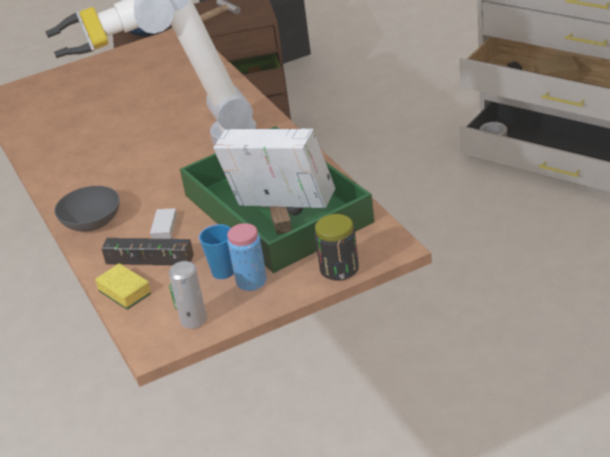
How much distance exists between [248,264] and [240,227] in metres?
0.076

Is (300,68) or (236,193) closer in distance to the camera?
(236,193)

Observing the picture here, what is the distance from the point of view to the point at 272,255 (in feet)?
7.591

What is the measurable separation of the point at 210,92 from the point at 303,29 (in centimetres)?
222.5

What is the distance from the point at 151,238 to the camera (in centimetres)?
241.2

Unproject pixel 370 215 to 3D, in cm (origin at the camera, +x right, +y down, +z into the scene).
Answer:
(13.9, -2.7, 242.3)

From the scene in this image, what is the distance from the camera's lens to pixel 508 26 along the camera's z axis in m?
3.926

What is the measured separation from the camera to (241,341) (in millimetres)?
2215

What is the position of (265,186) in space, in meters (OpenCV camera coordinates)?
(-0.084, -0.090, 2.408)

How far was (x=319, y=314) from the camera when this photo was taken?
352.2cm

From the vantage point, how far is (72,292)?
375.5 cm

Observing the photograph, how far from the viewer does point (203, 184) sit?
8.569 ft

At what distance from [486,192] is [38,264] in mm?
1565

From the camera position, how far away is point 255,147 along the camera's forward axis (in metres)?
2.336

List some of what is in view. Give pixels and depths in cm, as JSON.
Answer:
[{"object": "sponge", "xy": [123, 287], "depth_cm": 230.5}, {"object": "jar", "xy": [336, 248], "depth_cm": 223.8}]

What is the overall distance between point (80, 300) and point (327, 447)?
1081mm

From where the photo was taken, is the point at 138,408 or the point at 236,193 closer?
the point at 236,193
